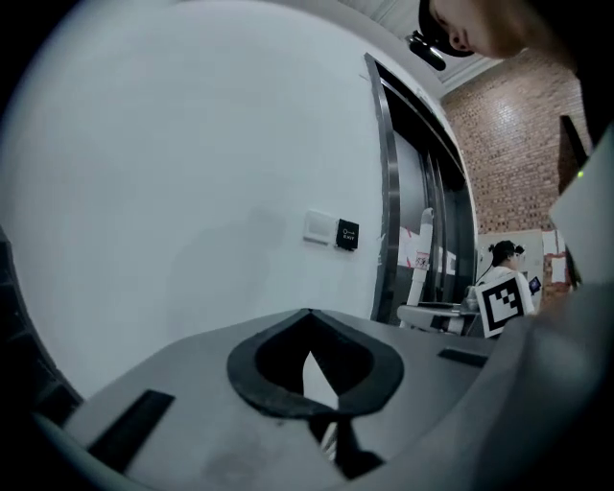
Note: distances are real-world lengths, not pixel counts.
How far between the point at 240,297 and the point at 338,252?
31.2 centimetres

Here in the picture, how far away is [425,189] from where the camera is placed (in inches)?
42.90

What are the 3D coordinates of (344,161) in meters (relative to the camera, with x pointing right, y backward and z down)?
(0.136, -0.488, -0.310)

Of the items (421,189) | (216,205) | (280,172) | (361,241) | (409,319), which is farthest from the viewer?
(421,189)

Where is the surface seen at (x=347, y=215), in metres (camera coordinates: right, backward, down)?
(0.134, -0.477, -0.099)

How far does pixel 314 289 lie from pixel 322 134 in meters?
0.541

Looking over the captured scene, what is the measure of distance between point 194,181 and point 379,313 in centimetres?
70.3

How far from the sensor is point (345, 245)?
0.455 metres

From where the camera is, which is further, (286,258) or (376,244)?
(376,244)

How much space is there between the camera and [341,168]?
18.84 inches

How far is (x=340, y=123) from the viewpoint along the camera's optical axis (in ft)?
1.633

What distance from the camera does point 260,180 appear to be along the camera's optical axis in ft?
1.213

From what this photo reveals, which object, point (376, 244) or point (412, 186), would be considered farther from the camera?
point (412, 186)

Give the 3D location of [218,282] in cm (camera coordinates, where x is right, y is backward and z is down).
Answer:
(-22.0, -31.5, 9.3)

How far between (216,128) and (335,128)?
17.11 inches

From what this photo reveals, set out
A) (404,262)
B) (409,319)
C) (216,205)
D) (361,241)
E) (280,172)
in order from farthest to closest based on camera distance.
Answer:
(404,262)
(361,241)
(280,172)
(216,205)
(409,319)

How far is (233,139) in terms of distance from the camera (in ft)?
1.114

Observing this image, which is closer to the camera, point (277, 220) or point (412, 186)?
point (277, 220)

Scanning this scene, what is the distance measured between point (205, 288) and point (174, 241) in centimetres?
14.0

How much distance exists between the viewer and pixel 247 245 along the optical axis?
13.79 inches

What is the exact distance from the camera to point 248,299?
341 millimetres

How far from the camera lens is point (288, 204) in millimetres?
398

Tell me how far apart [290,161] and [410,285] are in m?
1.077
